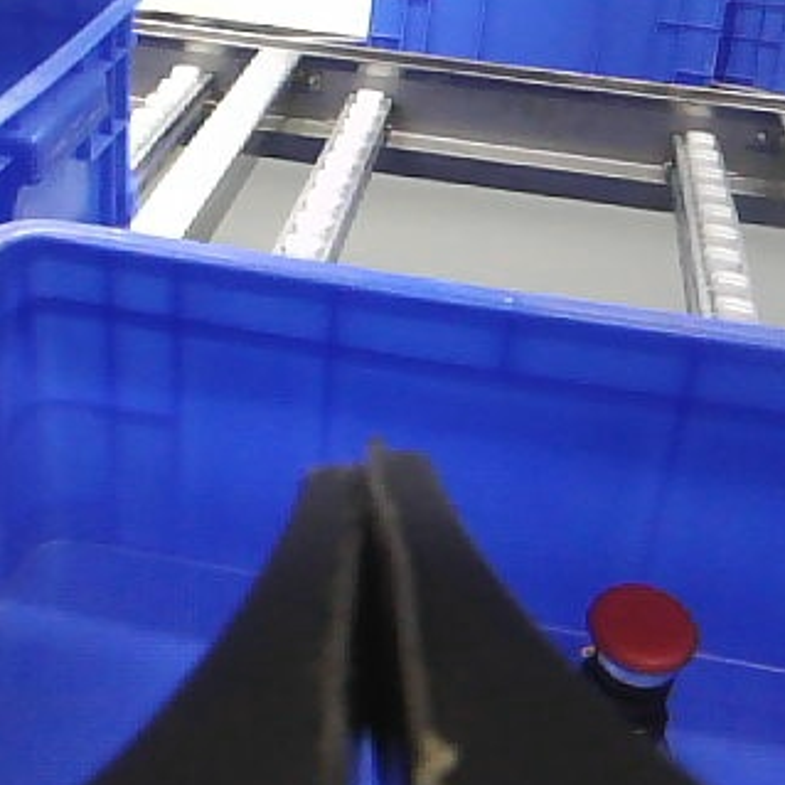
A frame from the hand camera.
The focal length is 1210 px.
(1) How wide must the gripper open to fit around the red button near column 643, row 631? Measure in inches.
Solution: 1.5
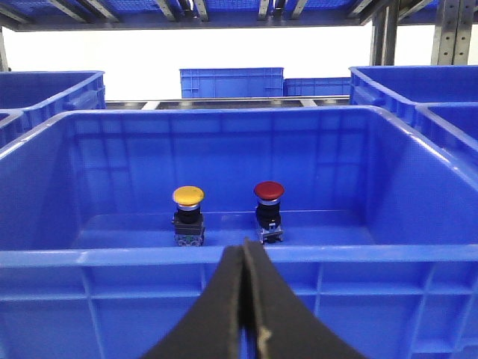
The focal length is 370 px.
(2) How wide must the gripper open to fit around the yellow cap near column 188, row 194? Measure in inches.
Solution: 1.5
